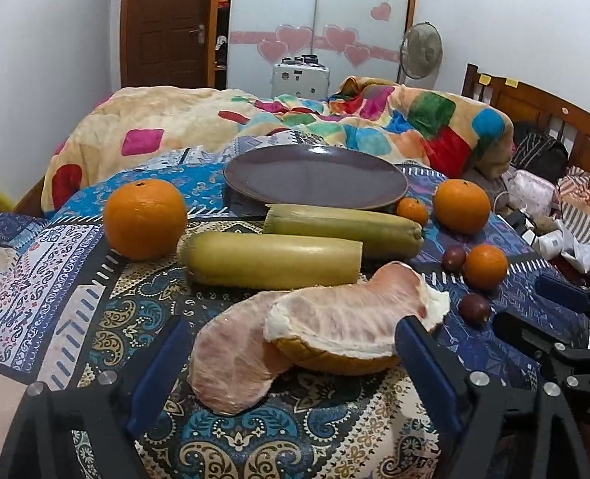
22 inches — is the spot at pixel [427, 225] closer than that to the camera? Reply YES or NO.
YES
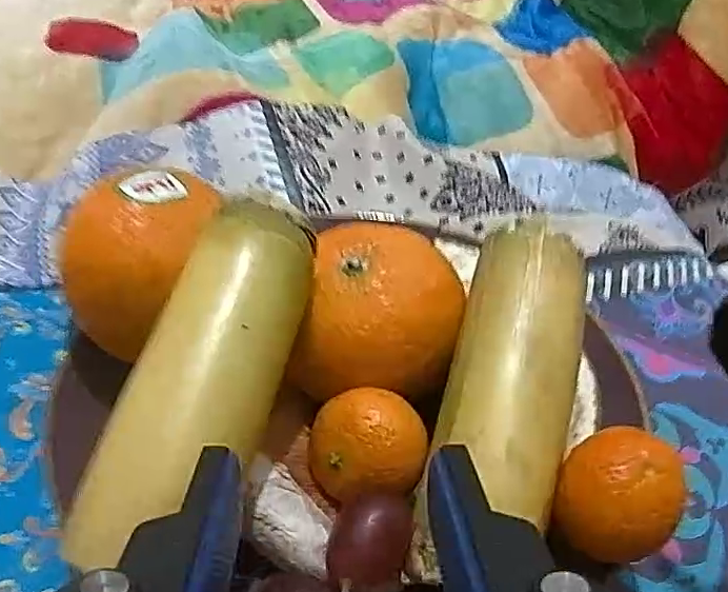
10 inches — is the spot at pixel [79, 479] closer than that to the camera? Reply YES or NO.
YES
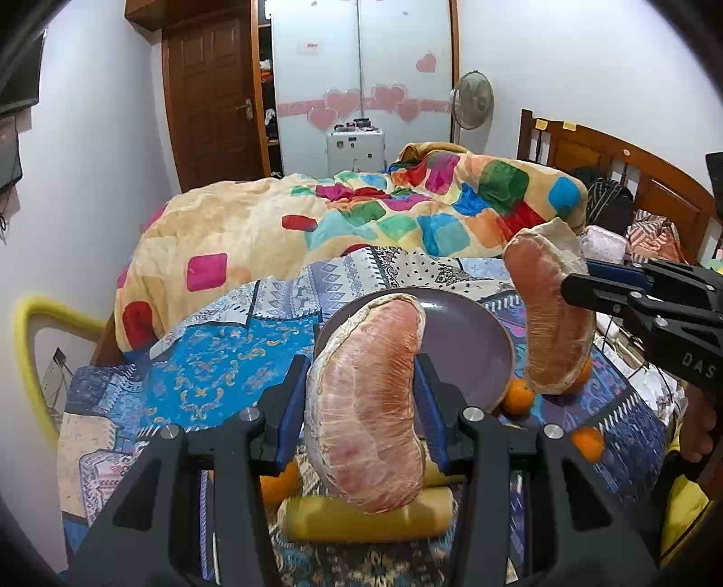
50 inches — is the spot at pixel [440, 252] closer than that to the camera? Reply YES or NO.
YES
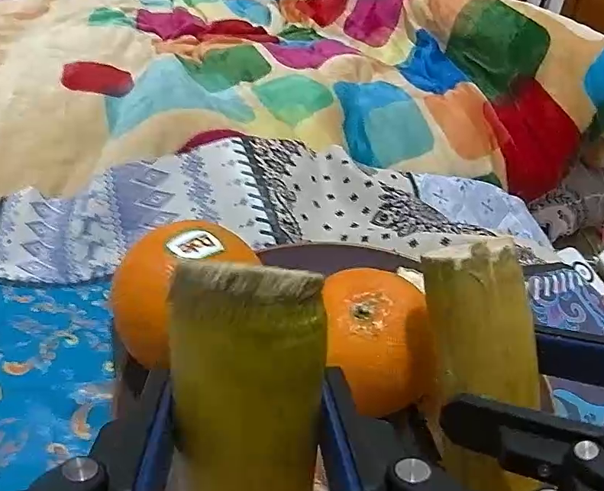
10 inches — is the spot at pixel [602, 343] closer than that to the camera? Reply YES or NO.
YES
